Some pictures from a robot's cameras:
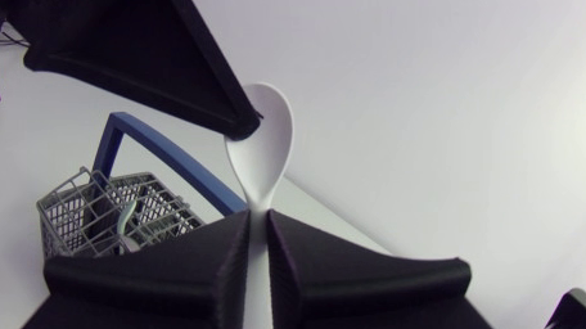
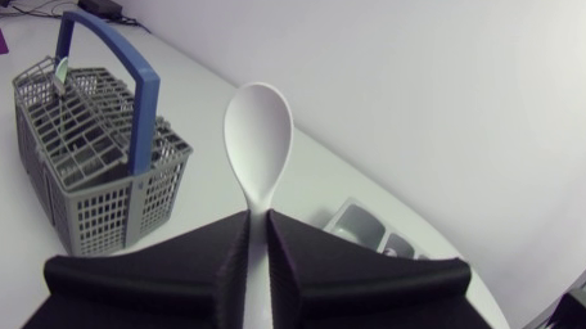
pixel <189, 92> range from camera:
26.1 inches
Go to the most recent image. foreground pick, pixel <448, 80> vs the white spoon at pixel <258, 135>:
The white spoon at pixel <258, 135>
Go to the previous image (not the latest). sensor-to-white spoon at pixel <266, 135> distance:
4.3 inches
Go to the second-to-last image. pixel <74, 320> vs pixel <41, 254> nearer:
Pixel <74, 320>
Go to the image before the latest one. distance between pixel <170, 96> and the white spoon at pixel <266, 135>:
1.5 inches
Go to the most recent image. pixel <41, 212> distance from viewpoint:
9.8 inches
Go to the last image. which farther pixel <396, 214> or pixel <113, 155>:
Pixel <396, 214>
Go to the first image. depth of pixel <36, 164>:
13.0 inches
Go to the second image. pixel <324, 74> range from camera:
27.8 inches
